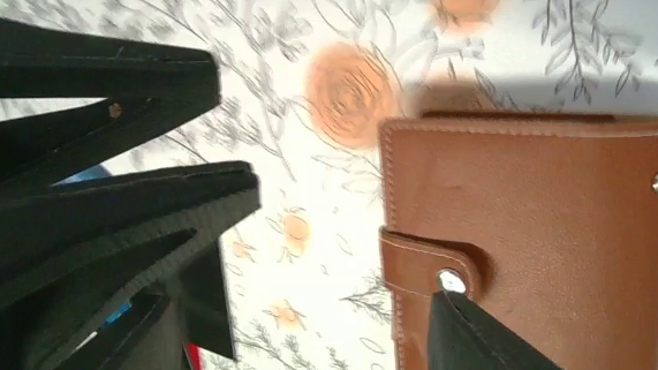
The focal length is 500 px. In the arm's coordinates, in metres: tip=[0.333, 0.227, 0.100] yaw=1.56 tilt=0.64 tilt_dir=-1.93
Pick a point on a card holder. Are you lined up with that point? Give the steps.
Card holder: at (526, 195)
Going straight down, the gripper lands at: (452, 201)
Offset right in the picture ≈ 0.021 m
Offset up in the picture ≈ 0.006 m
Picture right, in the arm's axes = (cos(yaw), sin(yaw)) = (cos(1.56), sin(1.56)) = (0.011, 1.000)
Picture up, in the arm's axes = (-sin(yaw), cos(yaw)) = (-1.000, 0.011)
Move = offset right * picture right + offset up * picture up = 0.021 * (0.011, 1.000) + 0.006 * (-1.000, 0.011) = (-0.006, 0.021) m
New position = tip + move = (0.333, 0.227) + (-0.006, 0.021) = (0.327, 0.248) m
Length of the move = sqrt((-0.006)^2 + 0.021^2) = 0.022 m
Lined up (within 0.02 m)? 0.022 >= 0.02, so no
